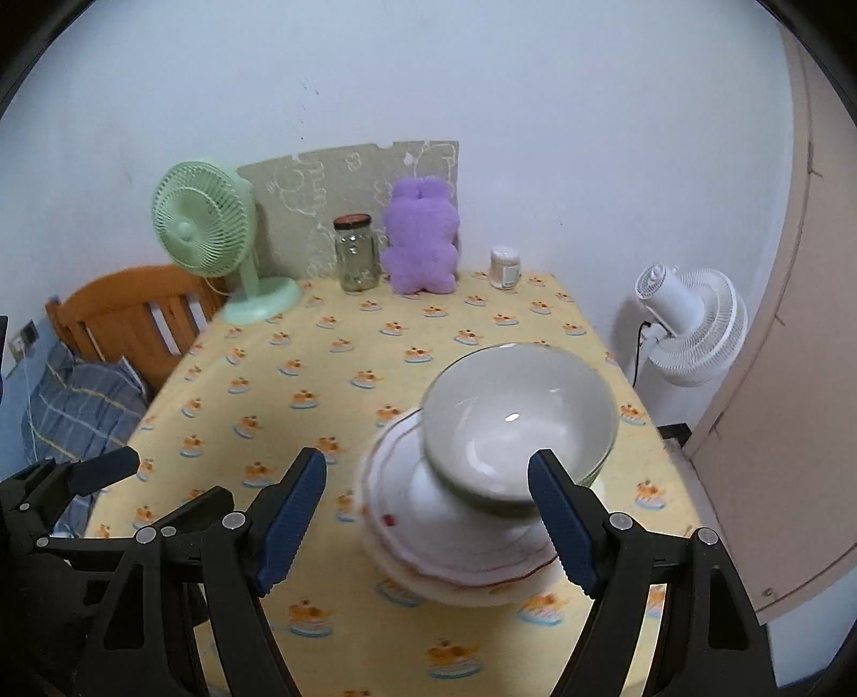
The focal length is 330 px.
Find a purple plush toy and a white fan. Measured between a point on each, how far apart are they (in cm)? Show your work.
Purple plush toy: pixel (421, 216), depth: about 53.8 cm
White fan: pixel (700, 311), depth: about 51.5 cm
Offset across the image: about 61.0 cm
Depth offset = 53.8 - 51.5 = 2.3 cm
Total distance = sqrt(offset across the image^2 + depth offset^2) = sqrt(61.0^2 + 2.3^2) = 61.0 cm
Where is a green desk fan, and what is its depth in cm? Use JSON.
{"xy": [203, 206], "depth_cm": 36.7}
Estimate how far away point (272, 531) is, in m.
0.07
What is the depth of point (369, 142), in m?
0.52
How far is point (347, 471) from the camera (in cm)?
31.5
